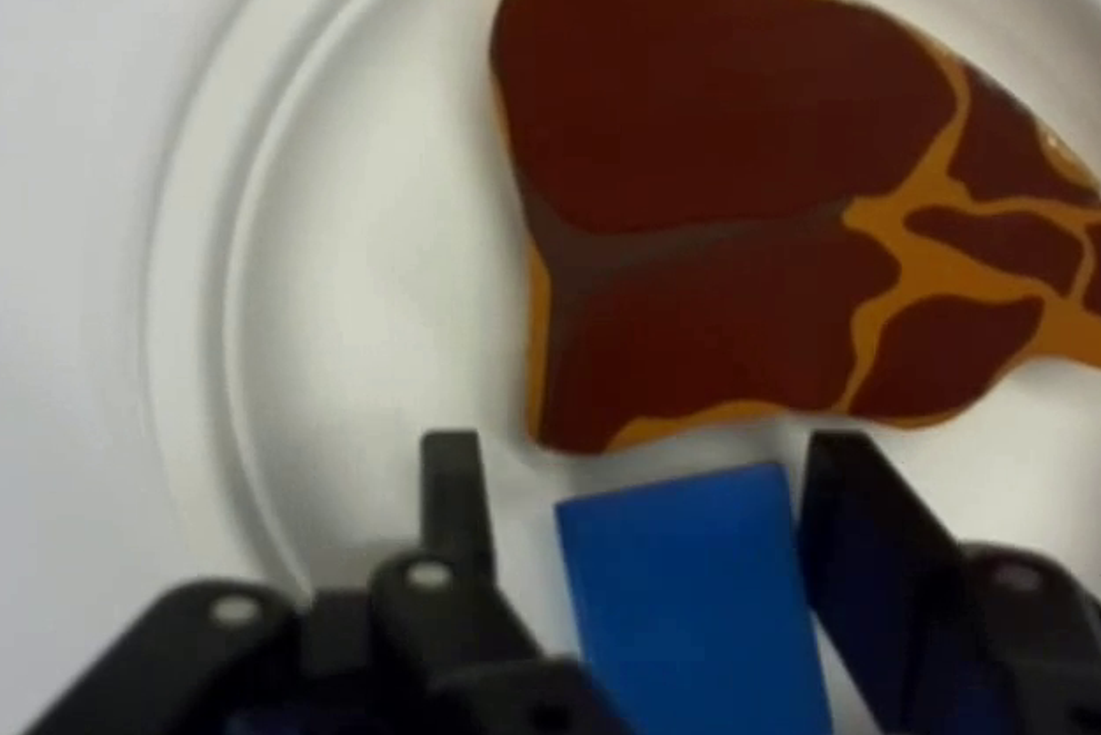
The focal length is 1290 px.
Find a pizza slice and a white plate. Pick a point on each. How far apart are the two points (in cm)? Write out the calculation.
Pizza slice: pixel (730, 207), depth ~ 17.9 cm
White plate: pixel (194, 258), depth ~ 18.4 cm
Offset in the image plane ~ 7.5 cm
Depth offset = 18.4 - 17.9 = 0.5 cm
Total distance = sqrt(offset in the image plane**2 + depth offset**2) = sqrt(7.5**2 + 0.5**2) = 7.5 cm
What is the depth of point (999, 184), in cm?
17.6
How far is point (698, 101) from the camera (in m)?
0.178
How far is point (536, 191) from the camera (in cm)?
18.1
